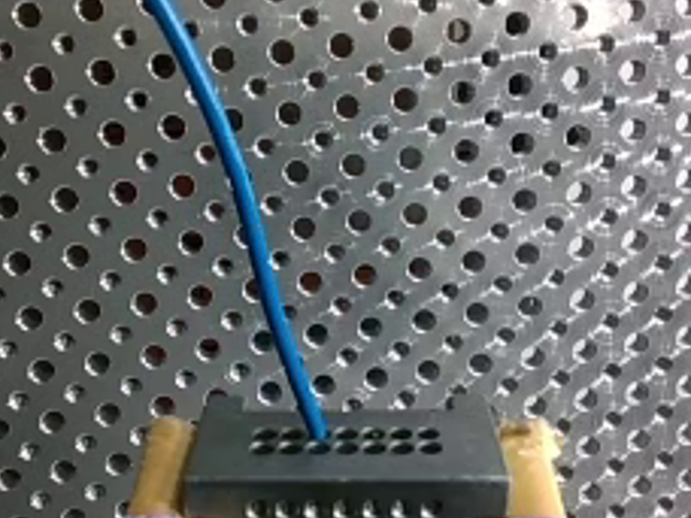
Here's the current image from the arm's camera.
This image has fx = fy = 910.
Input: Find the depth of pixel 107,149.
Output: 303 mm
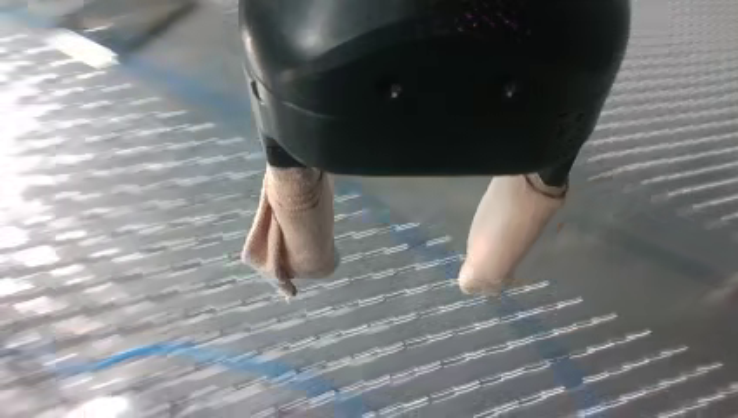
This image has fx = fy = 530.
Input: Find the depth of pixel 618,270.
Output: 330 mm
